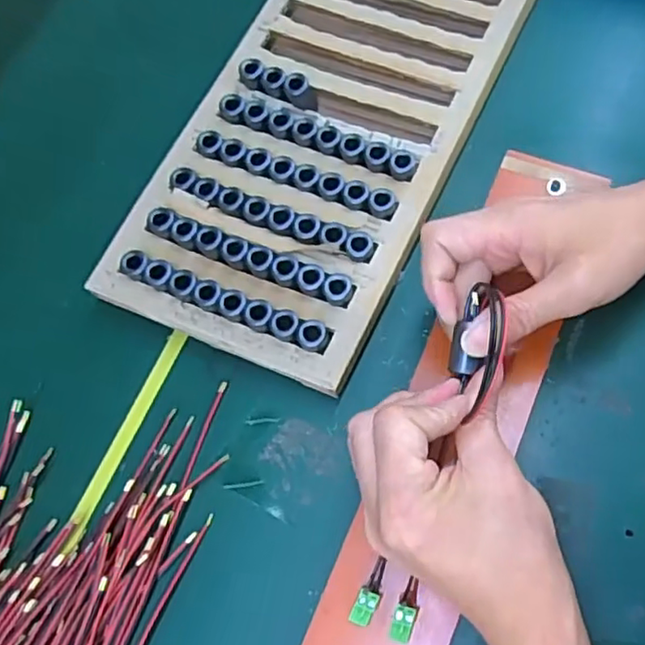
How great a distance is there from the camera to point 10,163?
1.612 ft

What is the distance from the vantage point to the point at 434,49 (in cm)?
43.1

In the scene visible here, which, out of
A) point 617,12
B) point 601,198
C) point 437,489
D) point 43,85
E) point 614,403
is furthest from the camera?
point 43,85

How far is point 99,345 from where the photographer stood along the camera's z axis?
424mm

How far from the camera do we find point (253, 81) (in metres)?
0.438

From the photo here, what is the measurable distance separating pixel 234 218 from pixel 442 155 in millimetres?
138

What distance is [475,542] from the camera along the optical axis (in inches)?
10.17

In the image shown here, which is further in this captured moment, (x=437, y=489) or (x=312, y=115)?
(x=312, y=115)

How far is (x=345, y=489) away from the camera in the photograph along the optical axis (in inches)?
14.12

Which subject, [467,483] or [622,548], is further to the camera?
[622,548]

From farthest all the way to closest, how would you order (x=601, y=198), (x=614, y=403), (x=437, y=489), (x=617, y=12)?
(x=617, y=12), (x=614, y=403), (x=601, y=198), (x=437, y=489)

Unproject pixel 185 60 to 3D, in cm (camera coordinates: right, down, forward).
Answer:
(-9.9, -19.9, 50.9)

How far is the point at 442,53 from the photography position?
0.429 meters

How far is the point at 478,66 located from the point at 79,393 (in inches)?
13.17

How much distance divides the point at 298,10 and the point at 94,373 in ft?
0.938

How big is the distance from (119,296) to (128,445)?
0.091 metres

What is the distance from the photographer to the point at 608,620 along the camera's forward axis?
0.981 ft

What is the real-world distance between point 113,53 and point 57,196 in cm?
12.5

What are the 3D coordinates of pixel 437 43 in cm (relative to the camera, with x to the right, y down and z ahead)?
(8.2, -19.3, 43.2)

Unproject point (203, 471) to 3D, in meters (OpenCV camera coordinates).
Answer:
(-0.066, 0.087, 0.374)

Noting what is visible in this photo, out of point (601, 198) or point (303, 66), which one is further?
point (303, 66)

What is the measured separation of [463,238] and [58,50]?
38.1cm

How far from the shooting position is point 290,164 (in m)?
0.406
